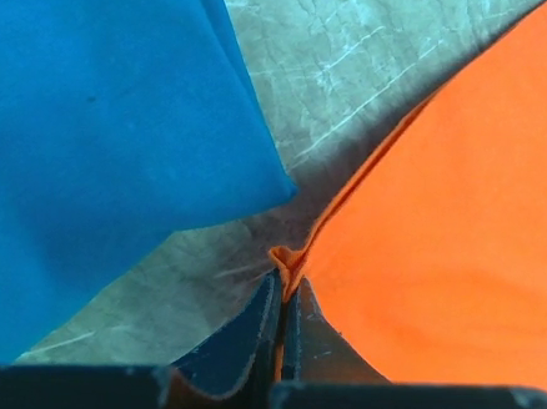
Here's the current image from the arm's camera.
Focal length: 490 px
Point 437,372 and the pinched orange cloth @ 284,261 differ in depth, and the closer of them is the pinched orange cloth @ 284,261.
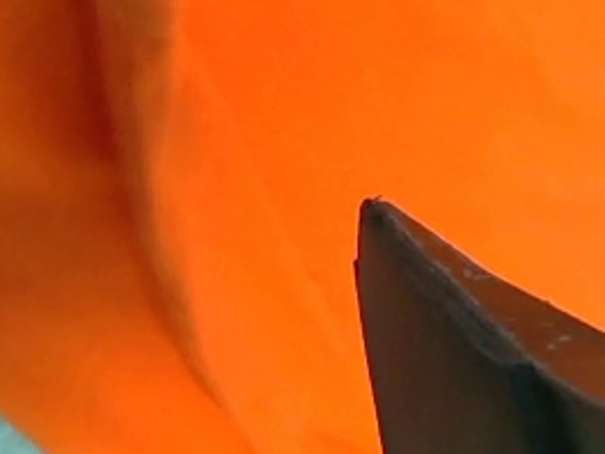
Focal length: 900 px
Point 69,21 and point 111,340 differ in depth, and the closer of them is point 69,21.
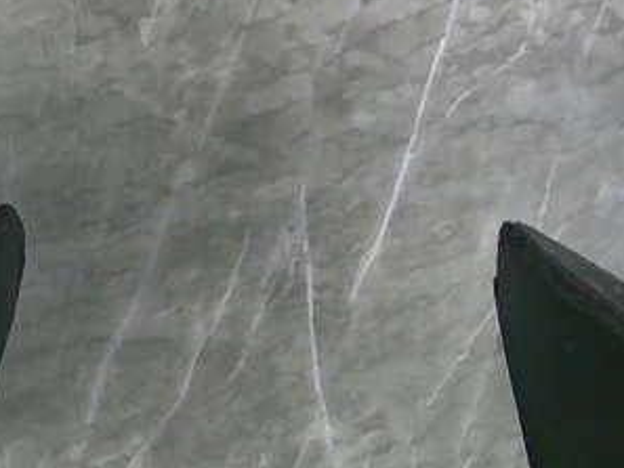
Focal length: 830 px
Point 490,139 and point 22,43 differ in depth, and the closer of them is point 22,43.
